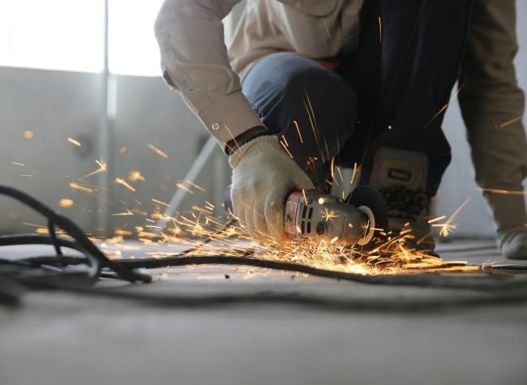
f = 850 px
<question>which one closer to camera, the work boot located at (404, 195) or the angle grinder?</question>
<answer>the angle grinder</answer>
<question>Range to the white work glove located at (263, 186)? In mm, please.</question>
<answer>1114 mm</answer>
<question>The point at (316, 112) or the point at (0, 296): which one is farther away from the camera?</question>
<answer>the point at (316, 112)</answer>
<question>How far is the white work glove located at (263, 186) away from the angle grinder located at (332, 216)? In mm, please.</question>
<answer>124 mm</answer>
<question>I'd like the distance from the camera to the point at (190, 13). In mm, please.</question>
<answer>1199 mm</answer>
<question>Give an estimate of the distance between the point at (316, 112) and the work boot located at (404, 195). In mm, please.</question>
<answer>197 mm</answer>
<question>does the point at (514, 136) exceed 3000 mm in distance from the camera</question>
<answer>no</answer>
